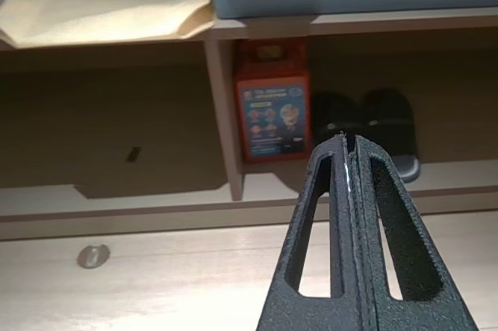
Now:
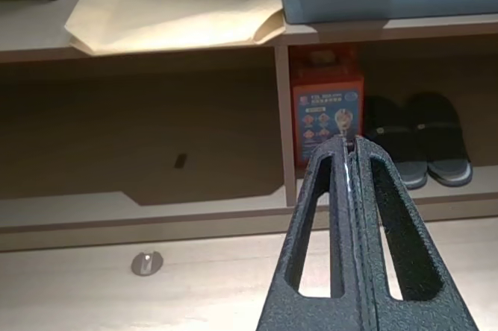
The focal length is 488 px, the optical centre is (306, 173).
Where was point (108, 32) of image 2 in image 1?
[36, 25]
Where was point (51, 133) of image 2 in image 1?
[7, 126]
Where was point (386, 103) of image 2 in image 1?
[342, 100]
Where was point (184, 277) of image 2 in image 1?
[130, 270]
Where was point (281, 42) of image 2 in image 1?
[210, 36]
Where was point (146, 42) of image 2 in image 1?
[71, 35]
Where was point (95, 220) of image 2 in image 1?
[41, 212]
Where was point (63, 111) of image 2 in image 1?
[21, 104]
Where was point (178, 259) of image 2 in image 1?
[125, 252]
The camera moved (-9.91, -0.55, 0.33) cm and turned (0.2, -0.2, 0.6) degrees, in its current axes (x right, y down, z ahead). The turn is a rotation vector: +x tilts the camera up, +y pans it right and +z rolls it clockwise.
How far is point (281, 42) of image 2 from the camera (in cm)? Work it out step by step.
In image 1: (210, 36)
Lens distortion: small
Without the rotation = (210, 36) rotated by (-0.2, 0.2, -0.6) degrees = (210, 39)
Parallax in x = 210 − 281 = -71 px
Pixels from centre = 210 − 306 = -96 px
Depth = (focal length × move right − pixels from centre × move ahead) ÷ parallax = (488 × (-9.91) − (-96) × 0.33) ÷ (-71) = (-4836.08 − (-31.68)) ÷ (-71) = -4804.4 ÷ (-71) = 67.7 cm
